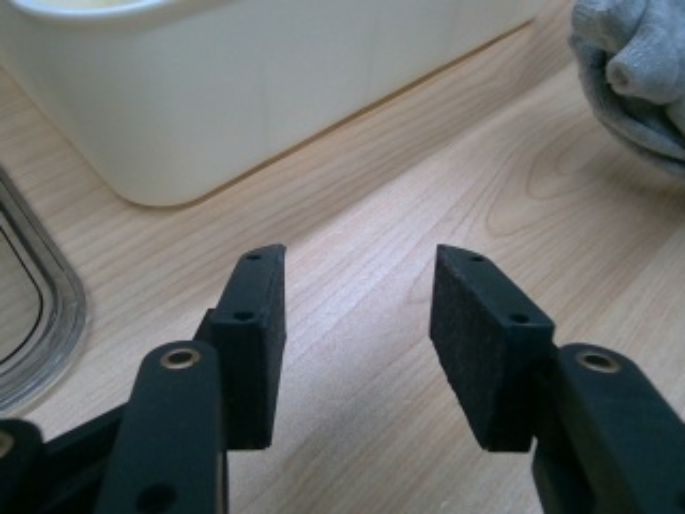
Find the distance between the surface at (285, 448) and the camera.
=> Roughly 12.3 centimetres.
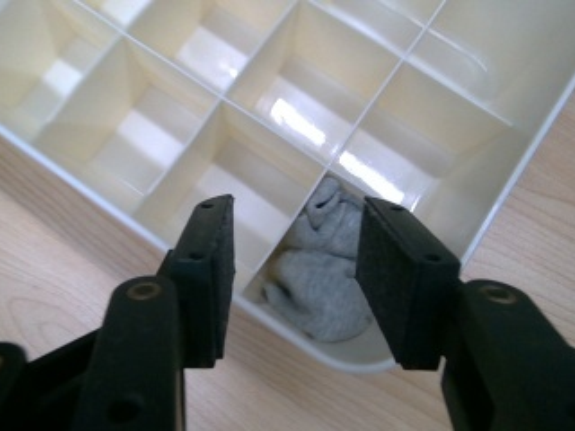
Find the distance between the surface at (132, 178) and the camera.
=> Roughly 21.5 centimetres.
